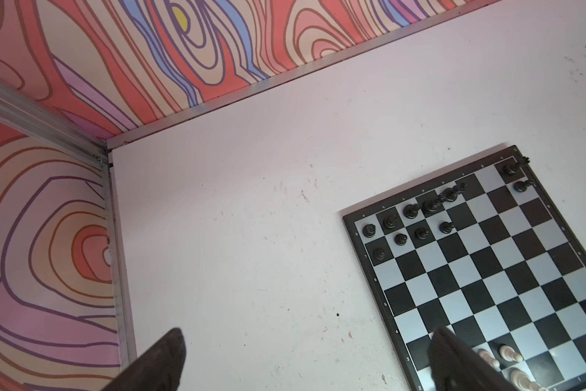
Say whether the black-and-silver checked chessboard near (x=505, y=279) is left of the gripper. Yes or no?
No
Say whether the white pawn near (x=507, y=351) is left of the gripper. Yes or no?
No
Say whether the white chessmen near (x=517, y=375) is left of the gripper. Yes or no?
No
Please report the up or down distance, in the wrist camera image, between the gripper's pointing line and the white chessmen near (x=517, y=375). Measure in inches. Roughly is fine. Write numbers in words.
Down: nine inches
